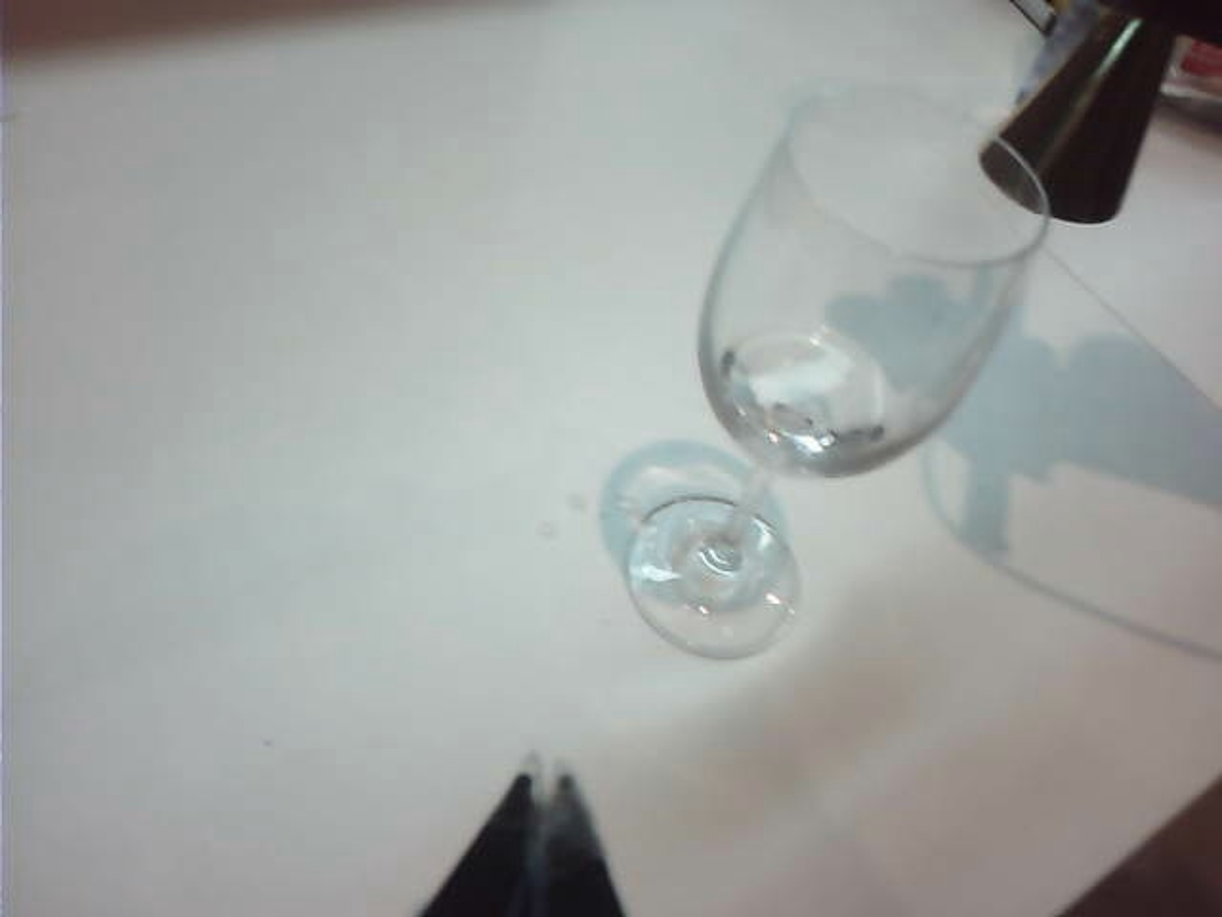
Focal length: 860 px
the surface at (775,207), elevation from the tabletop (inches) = 7.6
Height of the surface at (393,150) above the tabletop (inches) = 0.0
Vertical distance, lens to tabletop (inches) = 12.4
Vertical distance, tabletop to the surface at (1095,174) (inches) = 6.5
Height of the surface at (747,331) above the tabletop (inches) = 6.3
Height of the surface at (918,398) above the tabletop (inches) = 6.3
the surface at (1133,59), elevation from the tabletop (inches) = 7.8
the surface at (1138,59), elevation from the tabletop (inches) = 7.8
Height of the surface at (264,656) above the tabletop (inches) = 0.0
